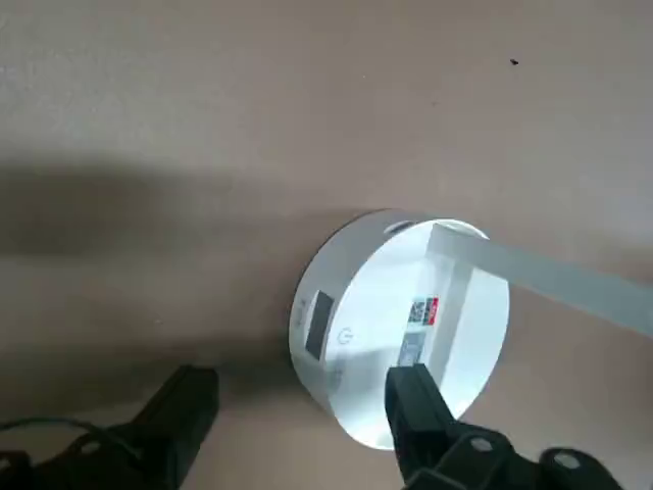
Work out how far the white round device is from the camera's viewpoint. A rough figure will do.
That's 171 mm.
